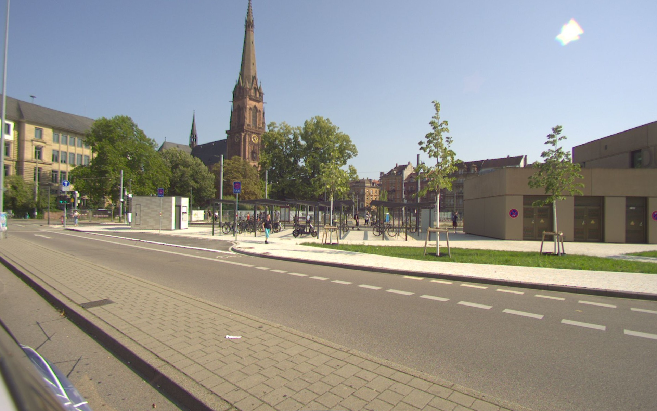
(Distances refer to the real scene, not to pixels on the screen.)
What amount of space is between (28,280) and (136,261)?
360 centimetres

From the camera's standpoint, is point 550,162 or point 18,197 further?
point 18,197

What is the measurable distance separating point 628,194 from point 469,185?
10.2m

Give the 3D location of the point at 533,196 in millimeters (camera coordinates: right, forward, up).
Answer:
(13404, 21789, 490)

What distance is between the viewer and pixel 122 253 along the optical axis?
503 inches

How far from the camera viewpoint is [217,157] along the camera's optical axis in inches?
1334

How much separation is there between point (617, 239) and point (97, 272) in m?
26.6

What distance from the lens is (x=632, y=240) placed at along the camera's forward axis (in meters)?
21.2

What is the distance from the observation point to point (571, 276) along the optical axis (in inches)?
344

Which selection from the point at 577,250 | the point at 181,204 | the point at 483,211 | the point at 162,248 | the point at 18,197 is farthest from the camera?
the point at 18,197

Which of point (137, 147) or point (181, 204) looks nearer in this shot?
point (181, 204)

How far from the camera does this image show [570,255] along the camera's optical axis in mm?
15174

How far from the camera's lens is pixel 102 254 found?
38.7ft

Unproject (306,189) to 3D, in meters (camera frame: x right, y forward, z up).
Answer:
(-3.24, 64.67, 2.68)

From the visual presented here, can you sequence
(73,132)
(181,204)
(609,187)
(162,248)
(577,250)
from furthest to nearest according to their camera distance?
(73,132)
(181,204)
(609,187)
(577,250)
(162,248)

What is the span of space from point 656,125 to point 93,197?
264 ft

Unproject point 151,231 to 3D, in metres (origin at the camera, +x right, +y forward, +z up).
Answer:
(-14.41, 28.64, -2.20)

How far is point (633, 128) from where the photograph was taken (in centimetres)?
2299

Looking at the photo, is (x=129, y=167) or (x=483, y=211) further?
(x=129, y=167)

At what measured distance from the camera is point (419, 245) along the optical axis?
20212 millimetres

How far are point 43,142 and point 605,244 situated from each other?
93957 mm

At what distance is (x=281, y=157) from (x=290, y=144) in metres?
7.86

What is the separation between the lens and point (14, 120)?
68919 mm
